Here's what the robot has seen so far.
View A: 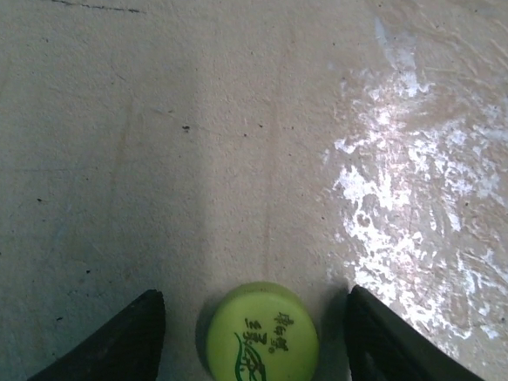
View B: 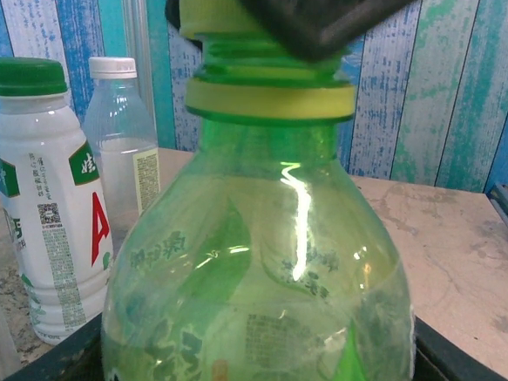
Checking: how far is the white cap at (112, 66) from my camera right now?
Roughly 29.4 centimeters from the viewpoint.
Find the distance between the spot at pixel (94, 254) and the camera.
Roughly 23.9 centimeters.
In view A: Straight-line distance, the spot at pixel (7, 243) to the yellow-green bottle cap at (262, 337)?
Looks like 8.2 centimeters.
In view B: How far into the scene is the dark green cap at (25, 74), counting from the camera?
It's roughly 19.1 centimeters from the lens.
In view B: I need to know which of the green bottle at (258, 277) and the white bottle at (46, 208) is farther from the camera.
The white bottle is deeper.
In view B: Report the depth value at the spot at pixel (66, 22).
Roughly 59.4 centimeters from the viewpoint.
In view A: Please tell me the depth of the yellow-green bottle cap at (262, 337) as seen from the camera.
Close to 8.8 centimeters.
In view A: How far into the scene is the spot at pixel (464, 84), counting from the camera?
Its depth is about 10.4 centimeters.
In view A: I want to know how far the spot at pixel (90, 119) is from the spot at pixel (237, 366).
Roughly 8.5 centimeters.
